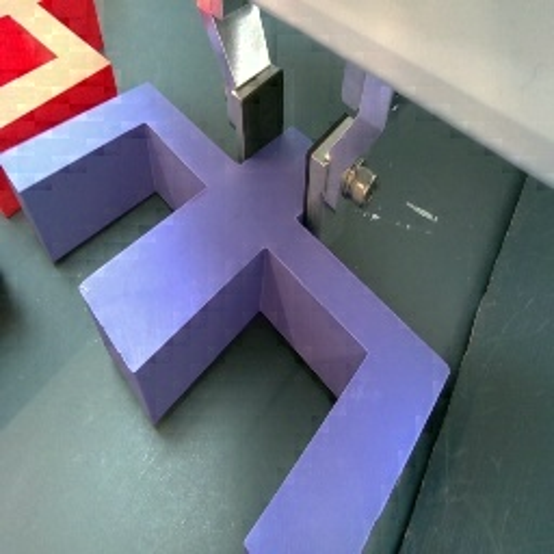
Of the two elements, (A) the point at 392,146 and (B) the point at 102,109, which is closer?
(B) the point at 102,109

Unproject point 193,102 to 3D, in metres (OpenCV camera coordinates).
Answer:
(-0.047, -0.079, 0.205)

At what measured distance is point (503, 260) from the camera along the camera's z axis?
157mm

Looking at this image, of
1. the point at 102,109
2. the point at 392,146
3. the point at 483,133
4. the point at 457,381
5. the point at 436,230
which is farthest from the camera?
the point at 392,146

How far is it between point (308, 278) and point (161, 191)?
0.092 metres

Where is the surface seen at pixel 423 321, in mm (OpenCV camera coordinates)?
(68, 15, 151)

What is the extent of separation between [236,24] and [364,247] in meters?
0.094

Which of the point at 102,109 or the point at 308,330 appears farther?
the point at 102,109

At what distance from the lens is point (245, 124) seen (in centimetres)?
13.5

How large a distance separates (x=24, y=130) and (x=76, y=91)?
0.085ft

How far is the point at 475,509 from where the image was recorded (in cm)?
9.9

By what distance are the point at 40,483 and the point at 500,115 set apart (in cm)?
14.5

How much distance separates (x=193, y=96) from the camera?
0.208 metres

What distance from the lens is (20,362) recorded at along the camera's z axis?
12.5cm

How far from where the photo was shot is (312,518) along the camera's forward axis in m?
0.081

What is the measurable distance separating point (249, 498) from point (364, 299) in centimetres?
6.3

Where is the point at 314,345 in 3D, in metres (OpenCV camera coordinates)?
(0.016, 0.019, 0.124)

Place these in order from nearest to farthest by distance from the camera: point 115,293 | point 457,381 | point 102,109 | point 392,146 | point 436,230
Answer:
point 115,293 → point 457,381 → point 102,109 → point 436,230 → point 392,146

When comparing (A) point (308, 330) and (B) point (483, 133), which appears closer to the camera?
(B) point (483, 133)

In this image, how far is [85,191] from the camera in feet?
0.472

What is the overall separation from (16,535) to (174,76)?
0.632 feet

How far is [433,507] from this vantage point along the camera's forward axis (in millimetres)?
105

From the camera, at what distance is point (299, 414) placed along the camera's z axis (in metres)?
0.127
